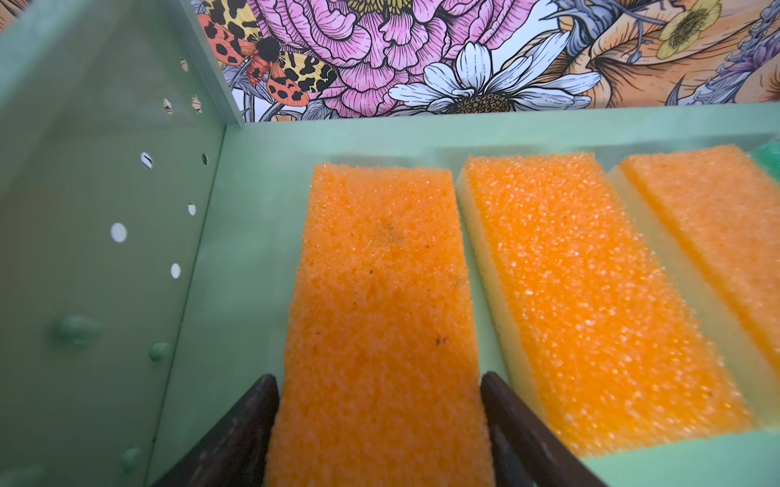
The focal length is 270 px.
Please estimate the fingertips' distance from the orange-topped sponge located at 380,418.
1.5 centimeters
